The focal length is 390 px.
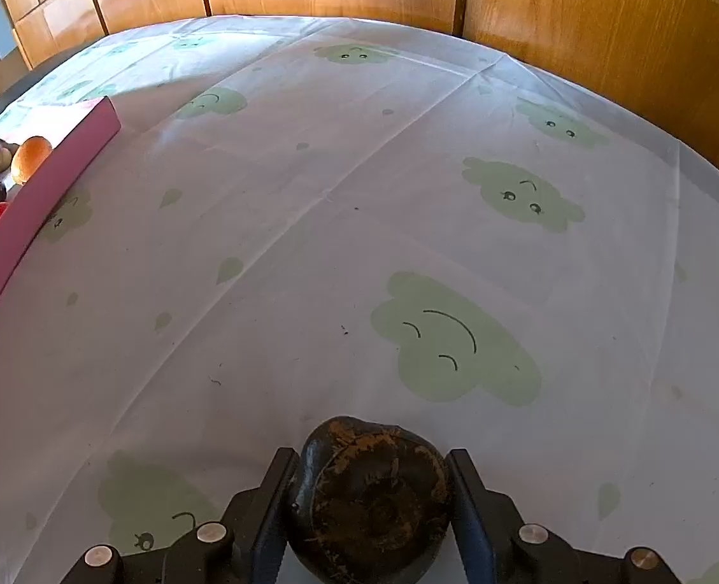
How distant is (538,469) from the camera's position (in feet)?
0.368

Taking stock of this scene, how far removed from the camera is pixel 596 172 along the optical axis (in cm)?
19.8

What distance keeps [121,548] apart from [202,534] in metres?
0.066

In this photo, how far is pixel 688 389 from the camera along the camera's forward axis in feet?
0.409

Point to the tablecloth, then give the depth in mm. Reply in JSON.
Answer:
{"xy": [444, 216], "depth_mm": 175}

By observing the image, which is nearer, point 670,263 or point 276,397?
point 276,397

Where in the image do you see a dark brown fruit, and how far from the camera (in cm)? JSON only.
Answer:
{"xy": [370, 503], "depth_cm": 8.5}

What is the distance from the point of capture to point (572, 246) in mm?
166

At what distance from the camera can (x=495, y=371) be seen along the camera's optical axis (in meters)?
0.133

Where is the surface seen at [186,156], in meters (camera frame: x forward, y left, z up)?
(0.206, 0.100, 0.083)

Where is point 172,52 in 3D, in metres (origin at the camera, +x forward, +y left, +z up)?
(0.331, 0.198, 0.267)

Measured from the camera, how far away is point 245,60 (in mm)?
286

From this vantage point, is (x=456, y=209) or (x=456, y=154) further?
(x=456, y=154)

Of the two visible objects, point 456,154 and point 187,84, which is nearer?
point 456,154

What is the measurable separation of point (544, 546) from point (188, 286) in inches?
6.07

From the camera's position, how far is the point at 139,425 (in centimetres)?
12.1

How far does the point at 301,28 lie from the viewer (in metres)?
0.327

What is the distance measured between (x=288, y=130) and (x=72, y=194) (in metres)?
0.146

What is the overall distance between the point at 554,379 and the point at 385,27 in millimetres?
354
